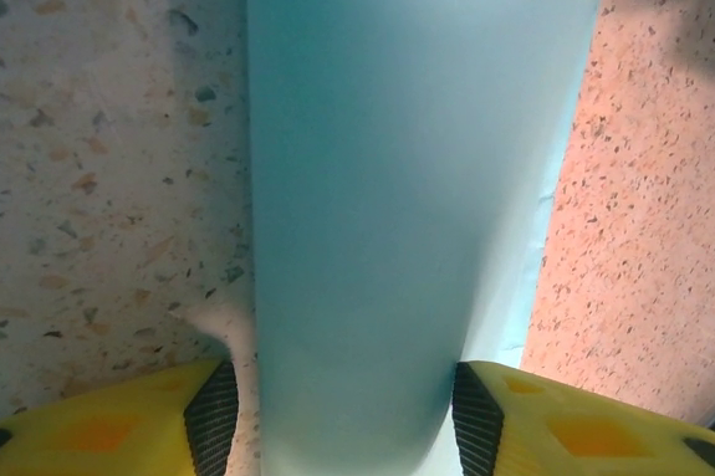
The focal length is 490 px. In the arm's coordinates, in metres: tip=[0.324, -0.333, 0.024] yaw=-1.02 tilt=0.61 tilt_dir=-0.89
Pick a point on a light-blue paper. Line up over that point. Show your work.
Light-blue paper: at (420, 35)
Spot straight below the gripper: (343, 380)
Gap right in the picture ~ 0.007 m
Gap up in the picture ~ 0.064 m
Picture right, in the arm's axes = (cos(yaw), sin(yaw)) = (cos(-1.02), sin(-1.02)) = (0.523, -0.852)
Picture up, in the arm's axes = (-sin(yaw), cos(yaw)) = (0.852, 0.523)
Move = gap right * picture right + gap up * picture up = 0.007 * (0.523, -0.852) + 0.064 * (0.852, 0.523) = (0.058, 0.028) m
Goal = tip + move = (0.324, -0.333) + (0.058, 0.028) = (0.382, -0.305) m
Length of the move = sqrt(0.058**2 + 0.028**2) = 0.064 m
Lined up already (within 0.02 m)? 0.064 >= 0.02, so no
